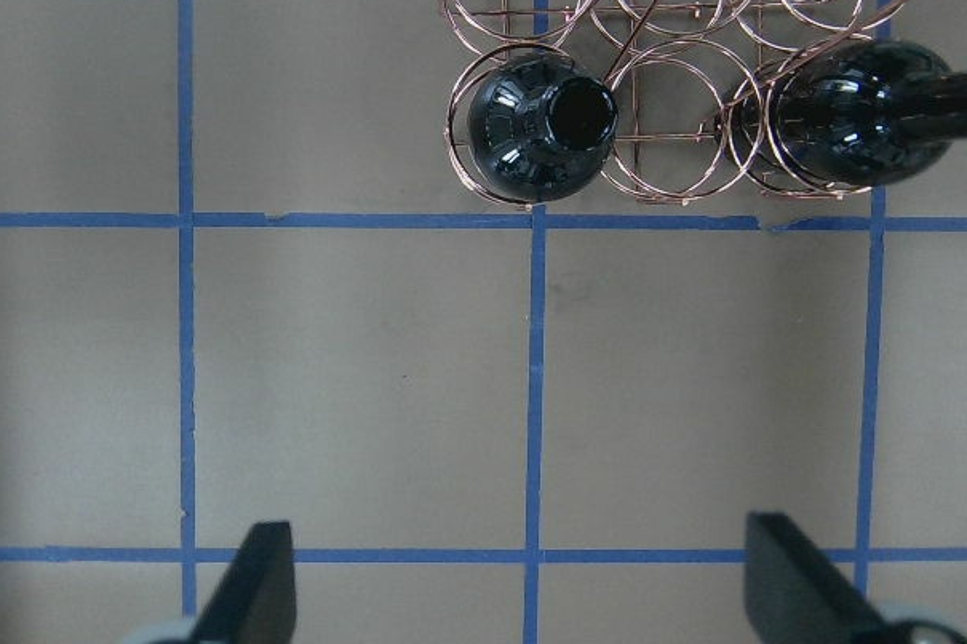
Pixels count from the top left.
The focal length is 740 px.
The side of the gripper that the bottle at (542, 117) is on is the right.
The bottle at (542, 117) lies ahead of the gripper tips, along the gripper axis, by 11.1 centimeters.
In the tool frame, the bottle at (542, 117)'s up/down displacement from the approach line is 10.0 centimeters up.
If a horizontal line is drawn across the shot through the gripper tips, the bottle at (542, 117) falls above it.
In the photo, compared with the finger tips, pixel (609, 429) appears higher.
